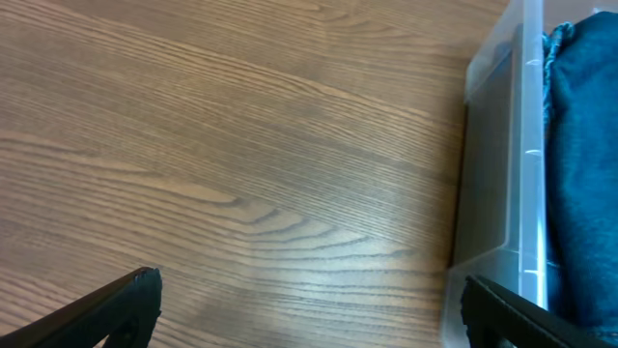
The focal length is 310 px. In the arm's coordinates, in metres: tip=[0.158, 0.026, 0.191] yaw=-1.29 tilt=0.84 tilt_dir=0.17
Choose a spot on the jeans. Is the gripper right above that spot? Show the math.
Jeans: at (581, 156)
Spot straight below the gripper: (282, 293)
Offset right in the image ≈ 0.211 m
Offset up in the image ≈ 0.094 m
Image right, in the arm's axes = (cos(yaw), sin(yaw)) = (cos(-1.29), sin(-1.29)) = (0.277, -0.961)
Image up, in the arm's axes = (-sin(yaw), cos(yaw)) = (0.961, 0.277)
Move = offset right × image right + offset up × image up = 0.211 × (0.277, -0.961) + 0.094 × (0.961, 0.277) = (0.149, -0.177) m
Goal = tip + move = (0.158, 0.026) + (0.149, -0.177) = (0.307, -0.151) m
Distance to move = √(0.149² + (-0.177)²) = 0.231 m
Lined up (within 0.02 m)? 0.231 ≥ 0.02, so no
